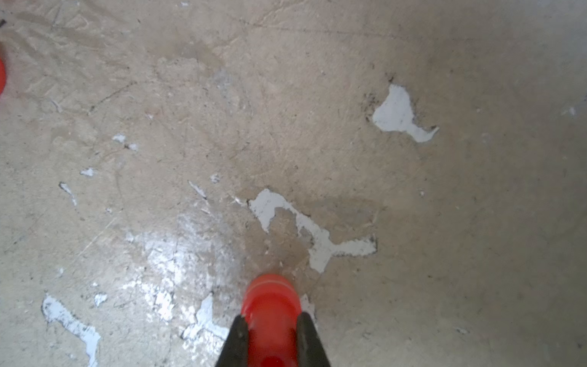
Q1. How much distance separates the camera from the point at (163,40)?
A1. It's 11.0 centimetres away.

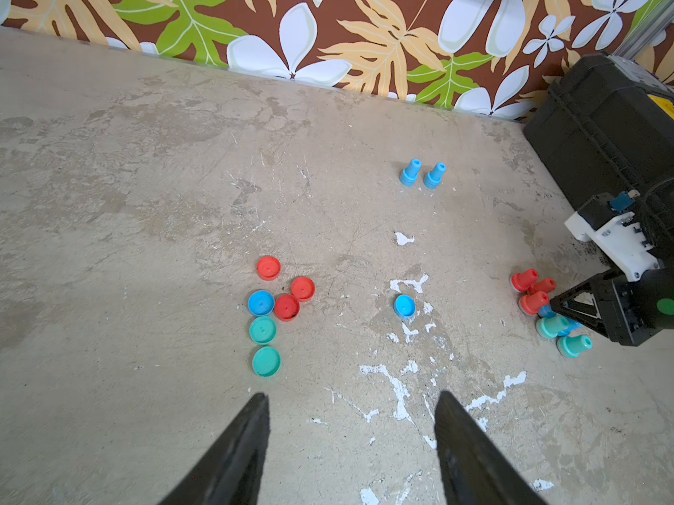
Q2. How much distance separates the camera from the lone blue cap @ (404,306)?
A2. It's 34.3 centimetres away.

